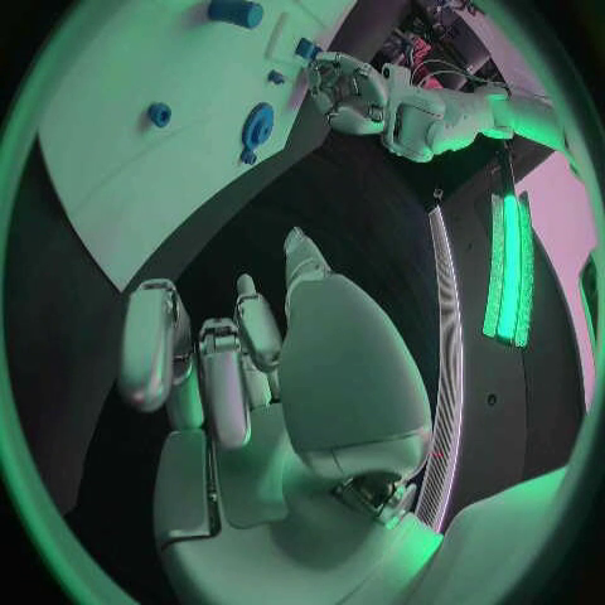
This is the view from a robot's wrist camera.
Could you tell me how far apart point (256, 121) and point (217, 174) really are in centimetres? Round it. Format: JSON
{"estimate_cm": 8}
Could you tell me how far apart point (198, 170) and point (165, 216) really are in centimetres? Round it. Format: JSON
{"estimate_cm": 6}
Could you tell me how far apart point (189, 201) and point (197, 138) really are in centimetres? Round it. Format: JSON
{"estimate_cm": 7}
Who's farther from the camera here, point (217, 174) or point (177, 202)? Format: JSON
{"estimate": "point (217, 174)"}
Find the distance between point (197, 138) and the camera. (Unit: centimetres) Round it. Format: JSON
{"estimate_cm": 13}
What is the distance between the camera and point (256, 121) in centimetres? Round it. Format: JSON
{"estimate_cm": 18}
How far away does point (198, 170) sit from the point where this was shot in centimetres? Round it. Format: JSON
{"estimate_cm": 17}
